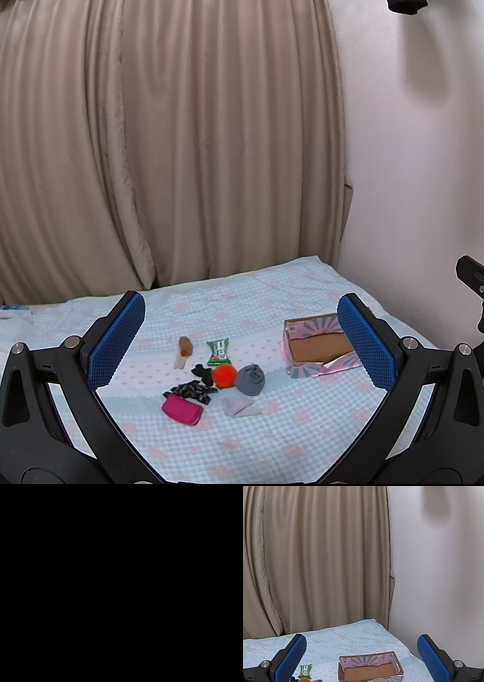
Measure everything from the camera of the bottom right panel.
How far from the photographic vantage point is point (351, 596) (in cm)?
114.9

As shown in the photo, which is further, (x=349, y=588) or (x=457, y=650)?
(x=349, y=588)

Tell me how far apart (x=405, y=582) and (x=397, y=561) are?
197 mm

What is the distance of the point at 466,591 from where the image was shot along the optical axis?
567 mm

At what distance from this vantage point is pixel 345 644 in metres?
0.855

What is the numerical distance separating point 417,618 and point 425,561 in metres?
0.428

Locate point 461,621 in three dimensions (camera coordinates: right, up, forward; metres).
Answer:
(0.570, -0.195, 0.587)

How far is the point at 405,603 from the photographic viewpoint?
1.045 metres

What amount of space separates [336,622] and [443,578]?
3.129 ft

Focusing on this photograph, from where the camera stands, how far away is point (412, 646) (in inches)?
37.87

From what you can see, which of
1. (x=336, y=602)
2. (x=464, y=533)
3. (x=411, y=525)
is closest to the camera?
(x=464, y=533)

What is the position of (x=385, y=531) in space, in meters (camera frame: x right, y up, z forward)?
(0.198, 0.477, 1.104)

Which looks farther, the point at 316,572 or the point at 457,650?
the point at 316,572

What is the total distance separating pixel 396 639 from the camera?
0.911 meters

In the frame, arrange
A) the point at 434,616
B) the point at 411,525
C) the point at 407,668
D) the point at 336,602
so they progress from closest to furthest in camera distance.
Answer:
the point at 407,668 < the point at 434,616 < the point at 411,525 < the point at 336,602

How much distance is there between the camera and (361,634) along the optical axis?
3.158 feet

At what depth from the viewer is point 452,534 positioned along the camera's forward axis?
2.000 feet

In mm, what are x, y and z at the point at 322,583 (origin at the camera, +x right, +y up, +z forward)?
(-329, 11, 1035)

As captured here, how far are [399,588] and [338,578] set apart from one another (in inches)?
20.21

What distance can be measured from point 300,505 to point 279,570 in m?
0.547

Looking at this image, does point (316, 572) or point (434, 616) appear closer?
point (434, 616)

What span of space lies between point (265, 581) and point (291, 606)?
29.2 centimetres

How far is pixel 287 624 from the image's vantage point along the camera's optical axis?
985 mm
